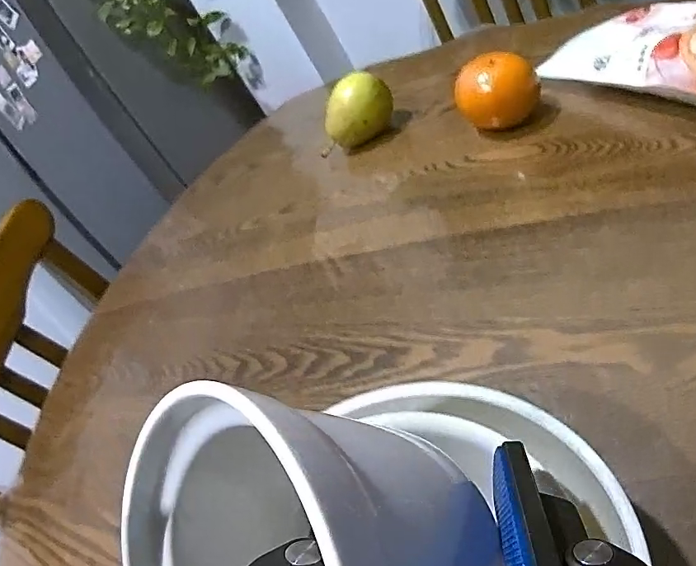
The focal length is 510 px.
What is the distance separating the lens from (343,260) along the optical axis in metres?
0.33

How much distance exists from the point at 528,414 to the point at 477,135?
272 mm

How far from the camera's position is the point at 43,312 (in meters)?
1.63

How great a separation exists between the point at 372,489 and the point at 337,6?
1.47 metres

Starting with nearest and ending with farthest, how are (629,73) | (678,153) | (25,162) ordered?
1. (678,153)
2. (629,73)
3. (25,162)

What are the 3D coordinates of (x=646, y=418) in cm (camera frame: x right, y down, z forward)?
(11.2, 5.1, 16.4)

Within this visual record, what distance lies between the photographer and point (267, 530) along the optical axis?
0.13 m

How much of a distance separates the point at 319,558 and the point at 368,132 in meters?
0.37

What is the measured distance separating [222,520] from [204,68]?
4.434 ft

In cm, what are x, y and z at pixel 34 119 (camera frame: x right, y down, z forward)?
(-81.7, -42.2, 107.5)

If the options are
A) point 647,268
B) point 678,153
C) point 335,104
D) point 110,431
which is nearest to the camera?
point 647,268

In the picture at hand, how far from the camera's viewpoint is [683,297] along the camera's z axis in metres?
0.19

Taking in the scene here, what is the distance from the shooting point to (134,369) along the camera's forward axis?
1.254 ft

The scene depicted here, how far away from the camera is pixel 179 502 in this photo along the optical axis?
0.12 meters

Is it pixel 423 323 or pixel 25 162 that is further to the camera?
pixel 25 162

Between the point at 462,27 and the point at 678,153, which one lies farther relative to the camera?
the point at 462,27

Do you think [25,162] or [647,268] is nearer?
[647,268]

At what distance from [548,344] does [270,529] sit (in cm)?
14.3

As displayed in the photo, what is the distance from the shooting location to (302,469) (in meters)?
0.08

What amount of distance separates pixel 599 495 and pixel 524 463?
0.097 feet

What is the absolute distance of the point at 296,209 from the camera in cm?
40.8

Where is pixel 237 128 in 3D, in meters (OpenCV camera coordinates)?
(-0.334, -0.449, 1.421)

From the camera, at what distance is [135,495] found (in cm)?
11.1
